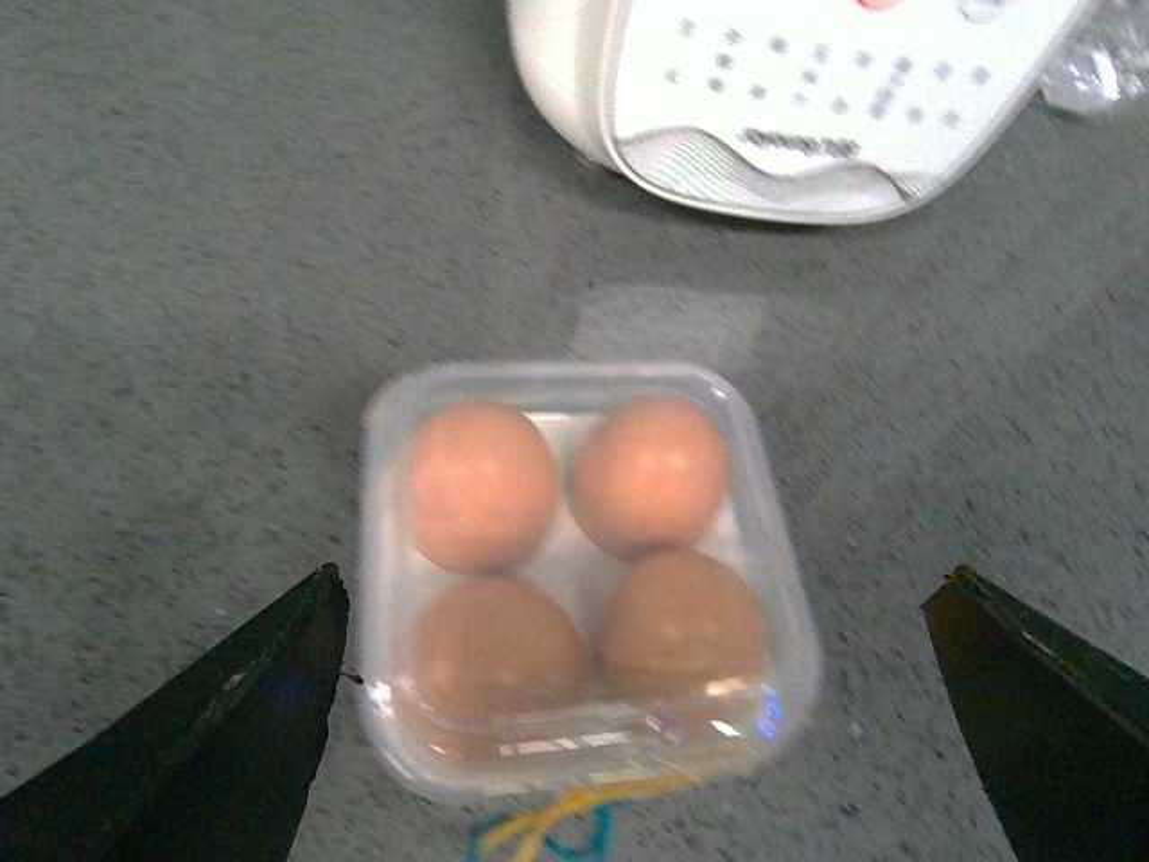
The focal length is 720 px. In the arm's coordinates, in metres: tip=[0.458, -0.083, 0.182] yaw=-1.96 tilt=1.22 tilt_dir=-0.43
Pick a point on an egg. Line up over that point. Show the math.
Egg: at (652, 467)
Where the gripper would land: (571, 735)
Offset right in the image ≈ 0.017 m
Offset up in the image ≈ 0.057 m
Image right, in the arm's axes = (cos(yaw), sin(yaw)) = (cos(-1.96), sin(-1.96)) = (-0.379, -0.925)
Image up, in the arm's axes = (-sin(yaw), cos(yaw)) = (0.925, -0.379)
Move = offset right × image right + offset up × image up = 0.017 × (-0.379, -0.925) + 0.057 × (0.925, -0.379) = (0.046, -0.037) m
Goal = tip + move = (0.458, -0.083) + (0.046, -0.037) = (0.504, -0.120) m
Length of the move = √(0.046² + (-0.037)²) = 0.059 m
Lined up before moving (within 0.02 m)? 0.059 ≥ 0.02, so no
